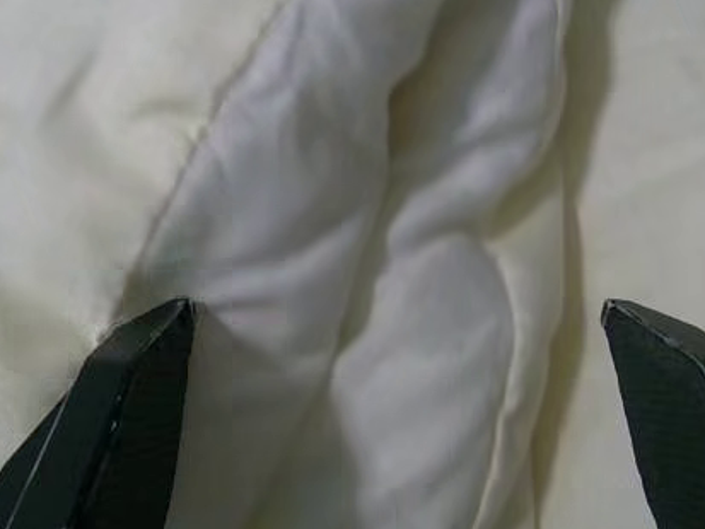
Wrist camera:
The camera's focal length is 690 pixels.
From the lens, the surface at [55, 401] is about 9.9 cm away.
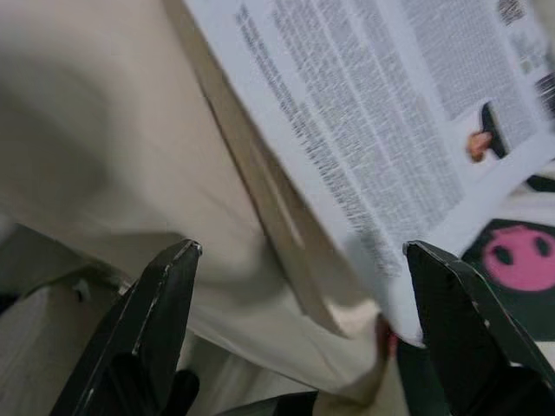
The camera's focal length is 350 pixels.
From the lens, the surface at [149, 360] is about 7.1 cm away.
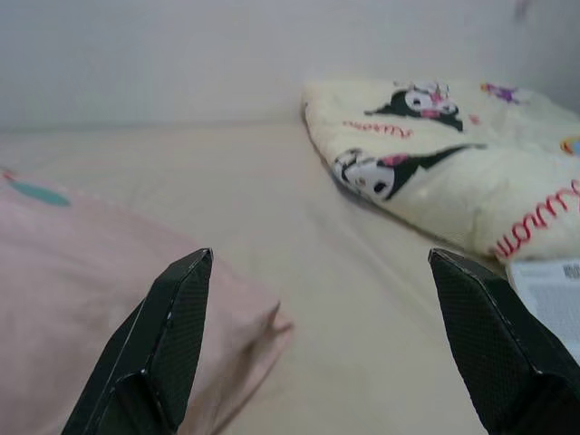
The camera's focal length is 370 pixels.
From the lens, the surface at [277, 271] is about 45.2 cm away.
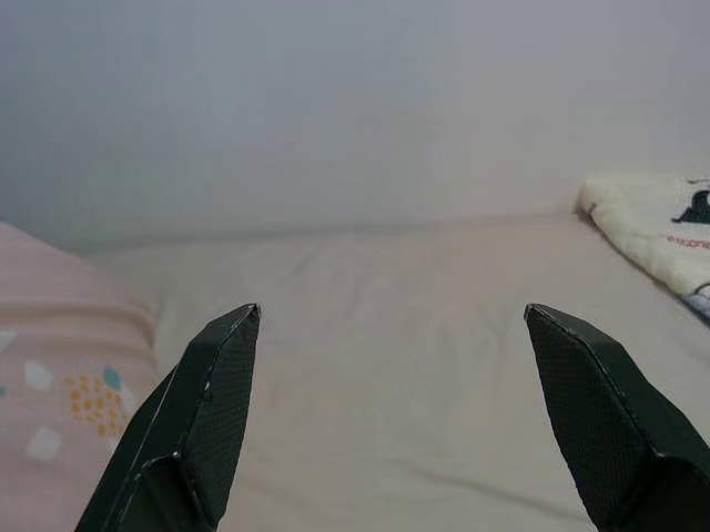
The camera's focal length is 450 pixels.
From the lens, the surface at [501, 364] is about 65.2 cm away.
